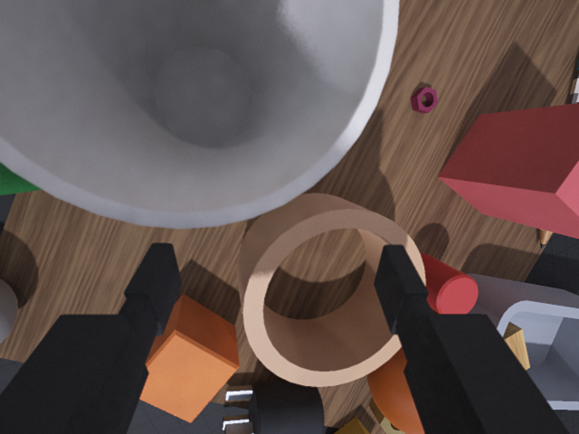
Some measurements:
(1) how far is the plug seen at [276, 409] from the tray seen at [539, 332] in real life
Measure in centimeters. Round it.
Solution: Roughly 23 cm
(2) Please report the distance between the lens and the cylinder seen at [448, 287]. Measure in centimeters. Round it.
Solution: Roughly 17 cm
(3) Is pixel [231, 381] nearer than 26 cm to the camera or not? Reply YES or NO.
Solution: YES
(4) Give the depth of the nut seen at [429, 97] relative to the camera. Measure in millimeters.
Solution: Roughly 180 mm
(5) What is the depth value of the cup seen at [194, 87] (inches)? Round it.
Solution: Roughly 6 in
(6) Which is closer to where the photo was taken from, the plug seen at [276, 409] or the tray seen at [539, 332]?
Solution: The plug
